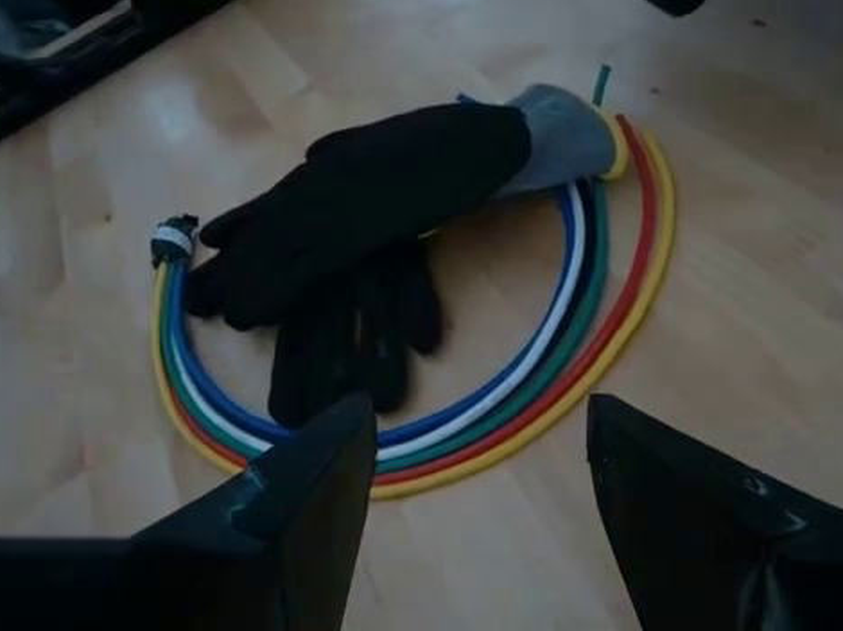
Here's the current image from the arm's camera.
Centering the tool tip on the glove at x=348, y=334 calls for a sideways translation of 5cm to the left.
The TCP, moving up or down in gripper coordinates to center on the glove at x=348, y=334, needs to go 5cm down.
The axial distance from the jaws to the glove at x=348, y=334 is 15cm.
